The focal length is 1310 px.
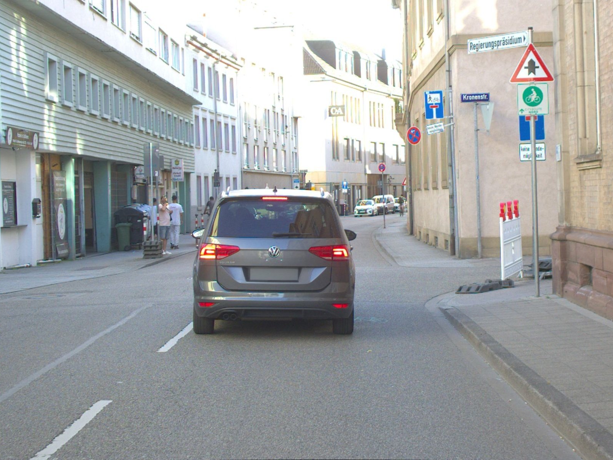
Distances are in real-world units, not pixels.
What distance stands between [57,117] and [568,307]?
2034cm

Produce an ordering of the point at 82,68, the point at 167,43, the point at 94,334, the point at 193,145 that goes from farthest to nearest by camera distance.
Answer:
1. the point at 193,145
2. the point at 167,43
3. the point at 82,68
4. the point at 94,334

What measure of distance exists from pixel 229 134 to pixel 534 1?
4521cm

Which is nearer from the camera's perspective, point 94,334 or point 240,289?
point 240,289

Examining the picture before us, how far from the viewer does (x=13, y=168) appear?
1244 inches

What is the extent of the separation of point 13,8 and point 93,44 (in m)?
8.98

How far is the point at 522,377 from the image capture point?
35.4 feet

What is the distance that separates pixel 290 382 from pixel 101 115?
29378mm

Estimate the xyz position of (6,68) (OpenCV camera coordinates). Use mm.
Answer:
(-6768, -3607, 29632)

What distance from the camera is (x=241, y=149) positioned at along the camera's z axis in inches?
3052

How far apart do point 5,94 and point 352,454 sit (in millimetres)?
22997

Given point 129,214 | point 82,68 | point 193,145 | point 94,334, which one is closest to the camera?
point 94,334

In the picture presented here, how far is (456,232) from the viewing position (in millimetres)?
33407

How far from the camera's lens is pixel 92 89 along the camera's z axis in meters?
38.3

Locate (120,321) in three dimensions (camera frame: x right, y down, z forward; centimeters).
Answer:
(-231, 112, 1630)

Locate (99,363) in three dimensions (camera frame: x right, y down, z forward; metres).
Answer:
(-1.92, 1.23, 12.17)

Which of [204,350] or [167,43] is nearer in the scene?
[204,350]

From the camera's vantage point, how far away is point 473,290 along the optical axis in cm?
2029

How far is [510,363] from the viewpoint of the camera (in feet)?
37.9

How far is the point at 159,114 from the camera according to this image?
51.4 m

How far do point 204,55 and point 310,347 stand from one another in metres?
55.0

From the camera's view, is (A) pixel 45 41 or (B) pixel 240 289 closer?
(B) pixel 240 289

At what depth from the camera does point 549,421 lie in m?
9.32
